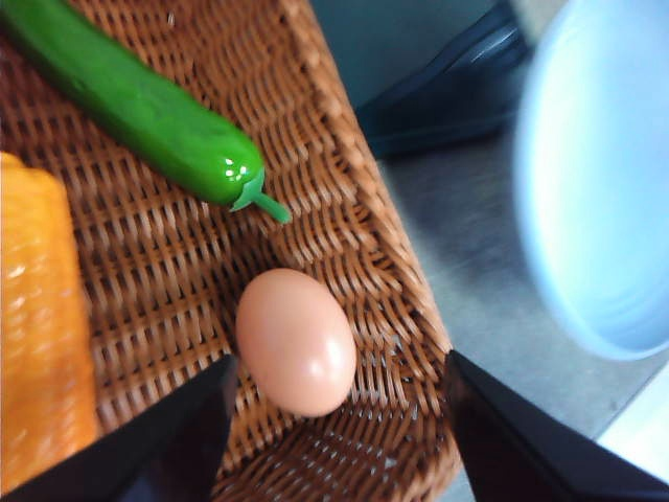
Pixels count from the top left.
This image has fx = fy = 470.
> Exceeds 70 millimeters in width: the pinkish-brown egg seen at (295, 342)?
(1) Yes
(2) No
2
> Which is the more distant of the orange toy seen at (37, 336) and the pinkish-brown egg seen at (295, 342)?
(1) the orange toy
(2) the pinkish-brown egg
2
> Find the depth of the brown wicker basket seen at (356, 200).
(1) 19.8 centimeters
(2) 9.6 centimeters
1
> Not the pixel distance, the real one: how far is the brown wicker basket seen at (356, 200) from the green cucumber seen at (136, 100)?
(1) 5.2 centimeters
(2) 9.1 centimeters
2
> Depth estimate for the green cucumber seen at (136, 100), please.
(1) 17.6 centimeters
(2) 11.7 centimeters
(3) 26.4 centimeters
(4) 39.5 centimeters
1
